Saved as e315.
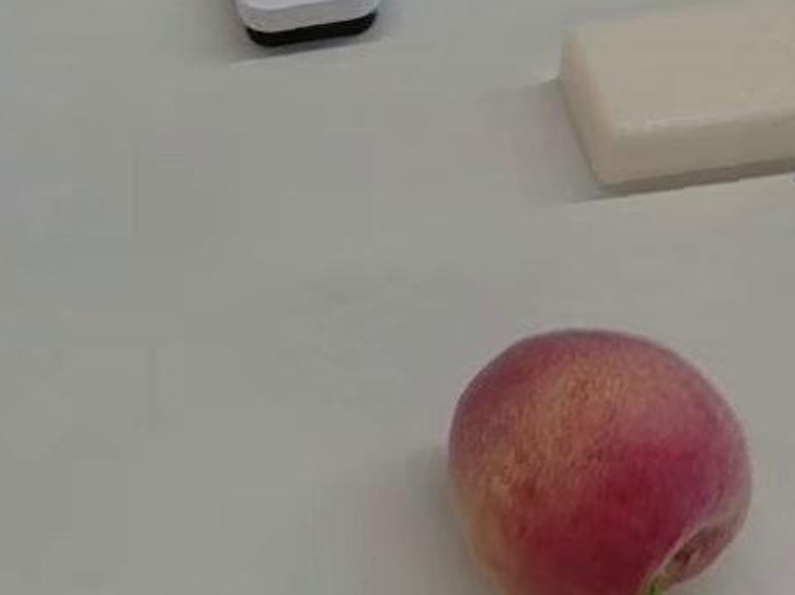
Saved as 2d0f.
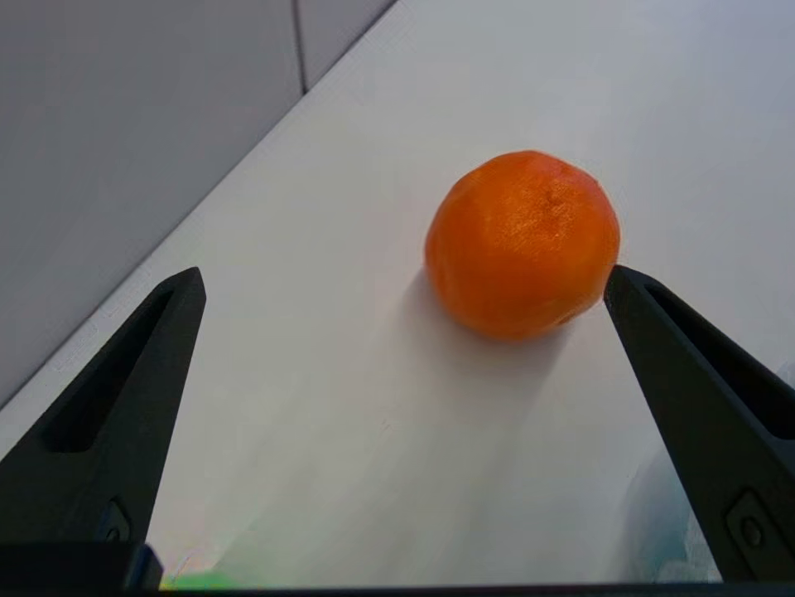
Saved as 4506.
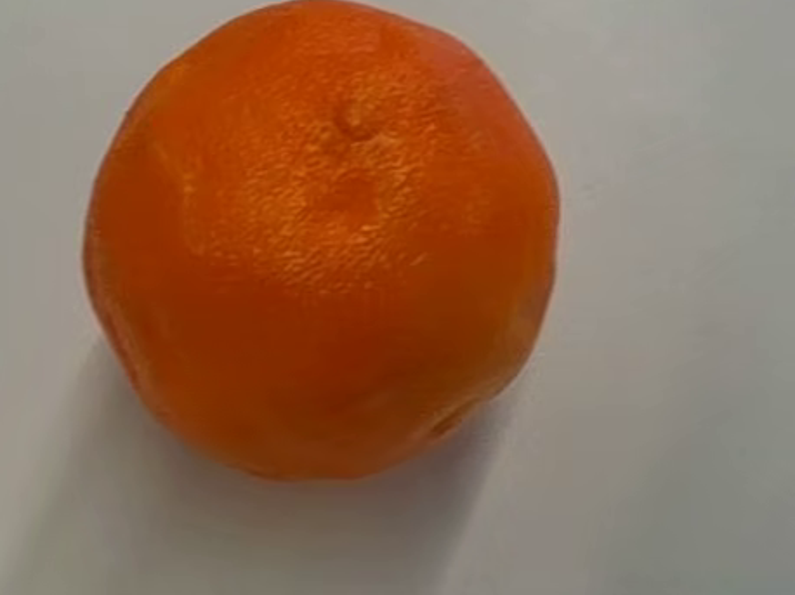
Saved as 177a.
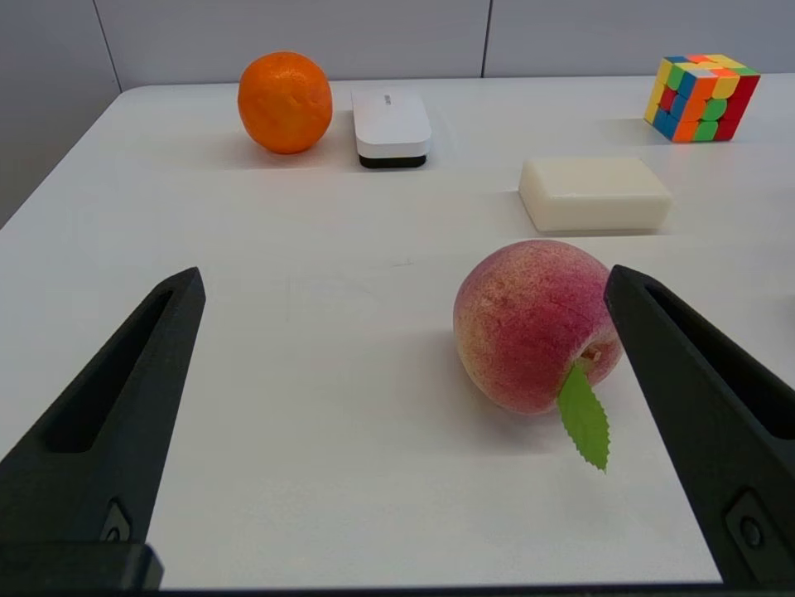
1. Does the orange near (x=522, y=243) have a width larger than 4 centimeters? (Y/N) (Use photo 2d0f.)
Y
